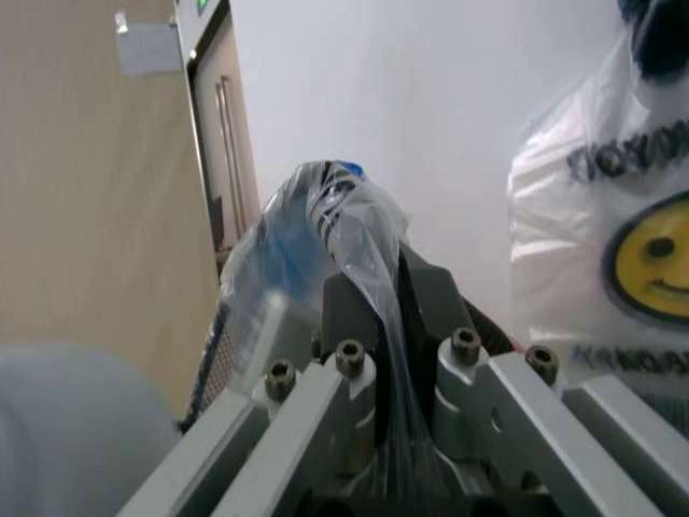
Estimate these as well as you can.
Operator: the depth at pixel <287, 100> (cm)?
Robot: 74.9
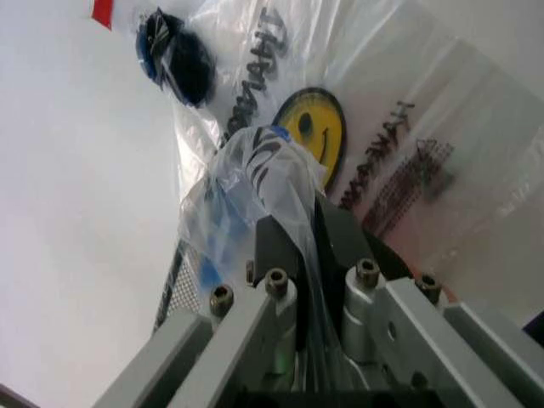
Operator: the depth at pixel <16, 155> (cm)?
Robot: 42.2
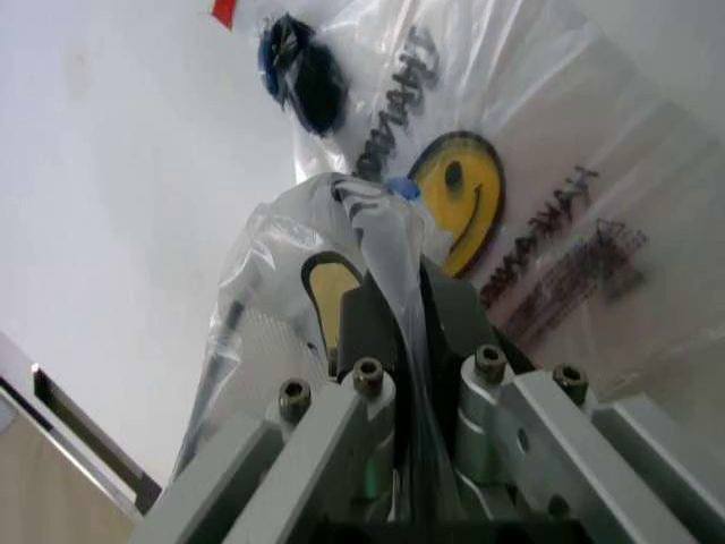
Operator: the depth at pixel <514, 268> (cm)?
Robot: 33.6
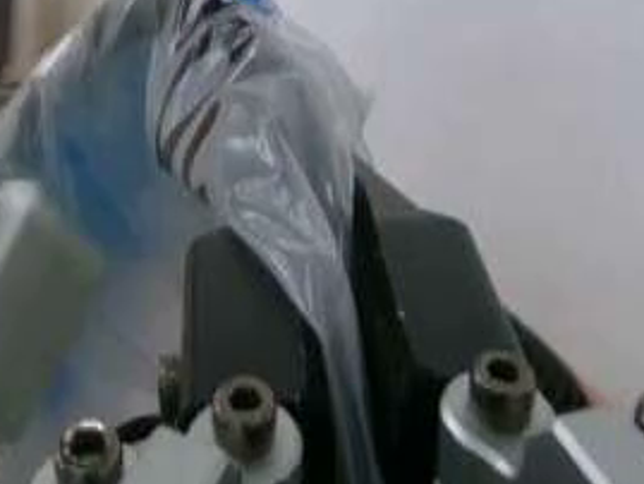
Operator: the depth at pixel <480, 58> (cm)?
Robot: 52.6
